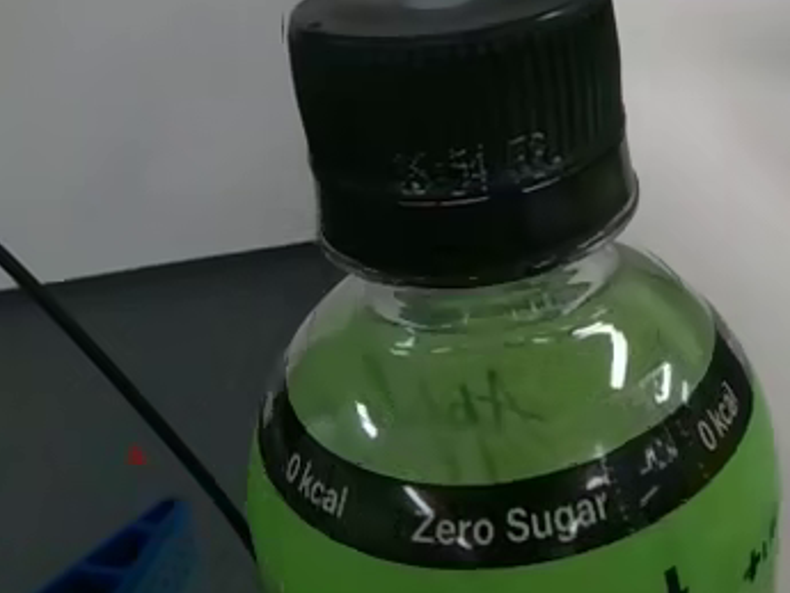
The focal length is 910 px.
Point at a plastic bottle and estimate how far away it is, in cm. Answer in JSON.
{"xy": [518, 536], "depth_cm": 8.0}
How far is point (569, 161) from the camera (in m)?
0.077
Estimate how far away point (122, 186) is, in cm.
178.0
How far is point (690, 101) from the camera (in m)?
0.596
